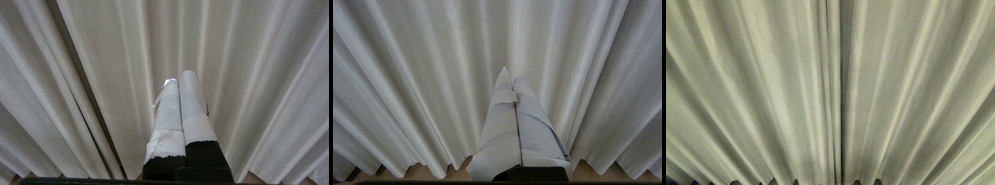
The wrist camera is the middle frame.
what is distance of the curtains at 410,77 to the camera
In centimeters, please. A rough figure will do.
Roughly 59 cm.

From this vantage point, how far off is the spot at pixel 621,113 (centimeters)? A rough figure will do.
About 70 cm from the camera.

ok so the spot at pixel 634,7 and the spot at pixel 401,45, which one is further away from the camera in this shot
The farther one is the spot at pixel 401,45.

i need the depth for the spot at pixel 361,45
In centimeters, please. A rough figure will do.
Around 48 cm.

Which is the more faraway one, the spot at pixel 370,104 or the spot at pixel 477,85?
The spot at pixel 370,104 is deeper.

Estimate the distance that separates the spot at pixel 361,45 and the spot at pixel 477,85. In centimeters, please. A rough figure will do.
Around 36 cm, point to point.

Estimate the true distance between the curtains at 410,77 and the spot at pixel 370,104. In centimeters, please. A rough figure will do.
Close to 35 cm.

